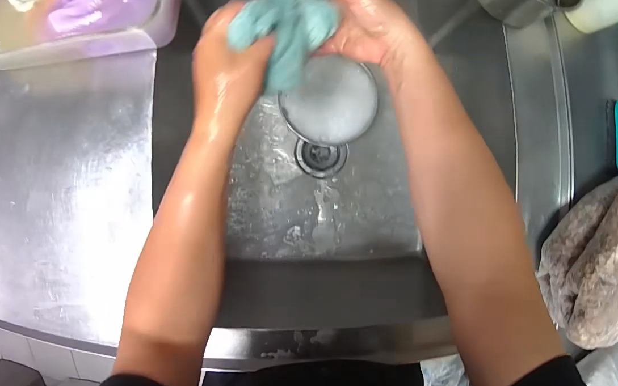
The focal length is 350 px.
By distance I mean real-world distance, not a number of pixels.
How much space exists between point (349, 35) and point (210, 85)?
0.16m

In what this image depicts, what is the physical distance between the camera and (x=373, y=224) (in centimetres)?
78.7

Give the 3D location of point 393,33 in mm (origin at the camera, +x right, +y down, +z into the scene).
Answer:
(81, -150, 299)

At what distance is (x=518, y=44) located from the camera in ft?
1.44

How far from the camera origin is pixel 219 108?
0.976ft

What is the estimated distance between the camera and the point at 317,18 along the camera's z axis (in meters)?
0.31

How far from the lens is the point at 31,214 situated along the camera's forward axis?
40.6cm

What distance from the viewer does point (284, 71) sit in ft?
1.05

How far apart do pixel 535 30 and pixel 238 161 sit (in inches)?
25.43

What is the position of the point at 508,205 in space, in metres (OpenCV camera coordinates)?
(0.167, 0.012, 0.258)

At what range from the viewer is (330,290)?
2.406ft

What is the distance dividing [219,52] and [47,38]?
0.891 feet

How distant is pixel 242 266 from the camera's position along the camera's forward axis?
76.3 cm

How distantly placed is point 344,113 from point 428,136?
38.5 cm

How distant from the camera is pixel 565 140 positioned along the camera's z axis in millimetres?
440

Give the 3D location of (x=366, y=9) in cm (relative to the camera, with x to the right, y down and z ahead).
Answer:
(5.4, -17.2, 29.2)
